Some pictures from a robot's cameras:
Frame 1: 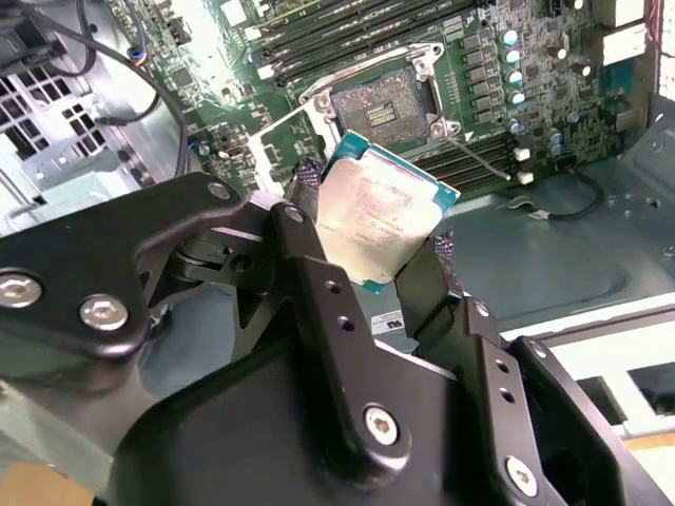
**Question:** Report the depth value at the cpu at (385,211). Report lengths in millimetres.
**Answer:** 143

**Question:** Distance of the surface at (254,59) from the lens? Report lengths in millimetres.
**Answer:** 266

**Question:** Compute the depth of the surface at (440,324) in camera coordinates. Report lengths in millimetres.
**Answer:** 123

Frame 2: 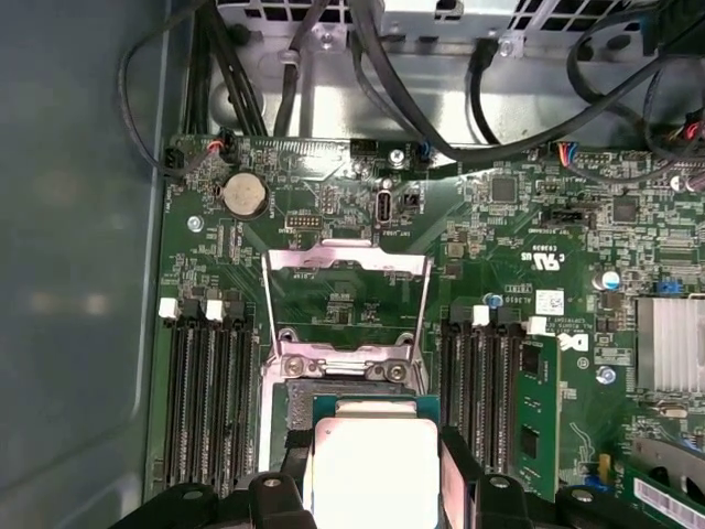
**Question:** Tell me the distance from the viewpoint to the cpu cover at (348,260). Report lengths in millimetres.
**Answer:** 205

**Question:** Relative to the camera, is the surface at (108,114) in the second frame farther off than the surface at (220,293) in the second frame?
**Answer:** No.

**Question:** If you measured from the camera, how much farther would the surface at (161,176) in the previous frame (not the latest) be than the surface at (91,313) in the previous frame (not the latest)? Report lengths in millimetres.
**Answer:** 289

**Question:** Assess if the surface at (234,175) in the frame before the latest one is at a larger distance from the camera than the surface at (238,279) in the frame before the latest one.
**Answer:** Yes.

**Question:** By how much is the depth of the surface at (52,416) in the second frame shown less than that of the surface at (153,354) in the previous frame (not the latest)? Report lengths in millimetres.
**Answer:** 189

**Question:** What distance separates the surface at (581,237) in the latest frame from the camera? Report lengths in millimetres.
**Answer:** 206

